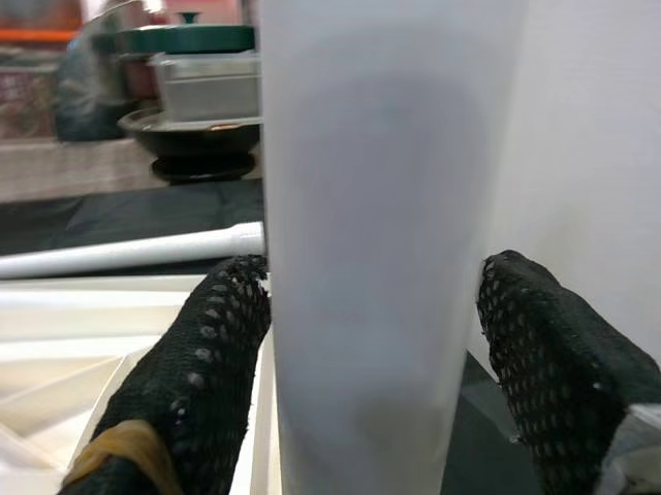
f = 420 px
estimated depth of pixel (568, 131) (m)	0.315
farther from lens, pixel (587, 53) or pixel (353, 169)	pixel (587, 53)
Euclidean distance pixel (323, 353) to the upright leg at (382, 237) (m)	0.023
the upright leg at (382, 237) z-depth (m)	0.063
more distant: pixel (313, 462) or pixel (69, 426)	pixel (69, 426)
